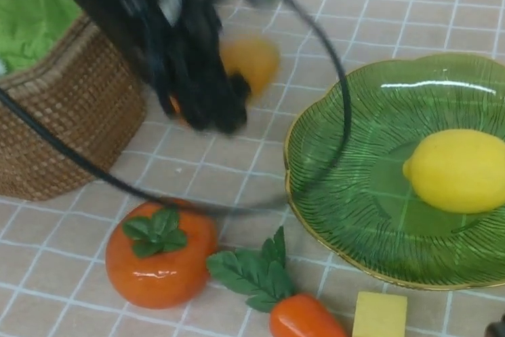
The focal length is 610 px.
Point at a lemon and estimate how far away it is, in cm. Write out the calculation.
Location: (463, 166)
Edge pixels: (458, 212), (468, 129)
Size in pixels = √((468 - 458)² + (212 - 129)²) = 84 px
True size ≈ 6.3 cm
Depth = focal length × true size / size in pixels = 610 × 6.3 / 84 = 45.8 cm
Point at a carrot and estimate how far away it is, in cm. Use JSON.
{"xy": [307, 331], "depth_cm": 41.4}
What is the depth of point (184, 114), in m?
0.434
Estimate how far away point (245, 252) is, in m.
0.454
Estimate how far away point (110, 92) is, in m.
0.543
